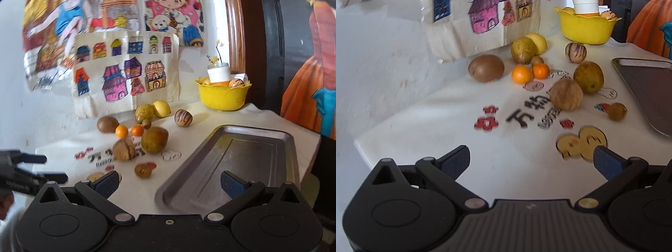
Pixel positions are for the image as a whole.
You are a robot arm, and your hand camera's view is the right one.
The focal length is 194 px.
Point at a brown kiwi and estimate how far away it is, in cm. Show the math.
Position in the image: (486, 68)
Endpoints: (469, 73), (503, 62)
Size in the image = sqrt((503 - 469)^2 + (73 - 62)^2) = 36 px
Actual size: about 6.3 cm
Distance = focal length * actual size / size in the image = 194 * 6.3 / 36 = 34.0 cm
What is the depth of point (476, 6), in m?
0.320
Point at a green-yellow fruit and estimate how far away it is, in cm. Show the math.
Position in the image: (588, 77)
Endpoints: (579, 64), (599, 90)
Size in the image = sqrt((599 - 579)^2 + (90 - 64)^2) = 33 px
Actual size: about 5.4 cm
Distance = focal length * actual size / size in the image = 194 * 5.4 / 33 = 31.7 cm
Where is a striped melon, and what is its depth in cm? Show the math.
Position in the image: (575, 52)
Endpoints: (565, 50), (586, 55)
Size in the image = sqrt((586 - 565)^2 + (55 - 50)^2) = 22 px
Actual size: about 4.9 cm
Distance = focal length * actual size / size in the image = 194 * 4.9 / 22 = 43.2 cm
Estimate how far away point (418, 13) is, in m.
0.233
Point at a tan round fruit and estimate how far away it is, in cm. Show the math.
Position in the image: (566, 94)
Endpoints: (556, 81), (575, 109)
Size in the image = sqrt((575 - 556)^2 + (109 - 81)^2) = 34 px
Actual size: about 4.7 cm
Distance = focal length * actual size / size in the image = 194 * 4.7 / 34 = 26.8 cm
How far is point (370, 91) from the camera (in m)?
0.201
